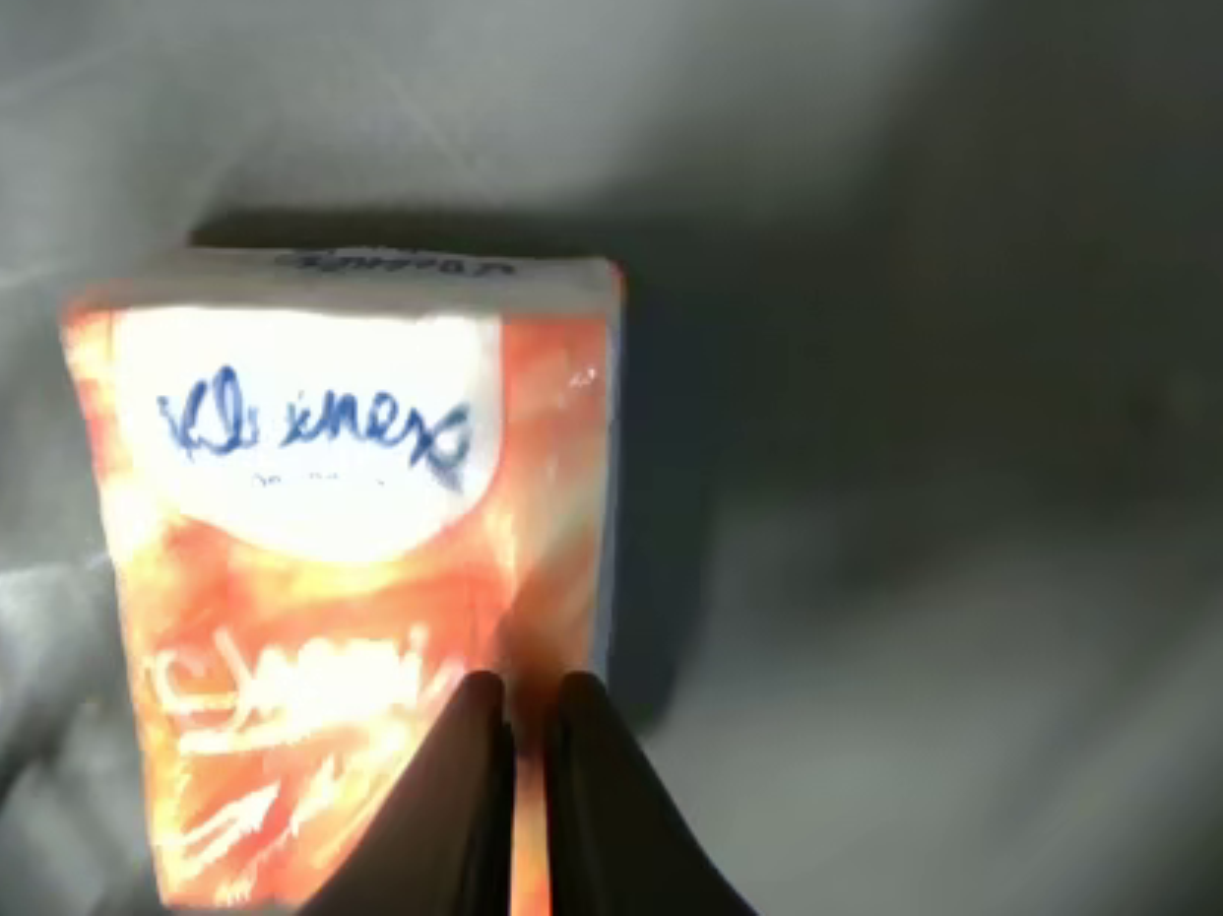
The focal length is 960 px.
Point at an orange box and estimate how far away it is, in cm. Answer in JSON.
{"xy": [350, 400], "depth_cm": 8.5}
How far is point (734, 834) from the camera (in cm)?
13.7
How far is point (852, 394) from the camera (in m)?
0.114
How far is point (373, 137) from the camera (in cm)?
10.6
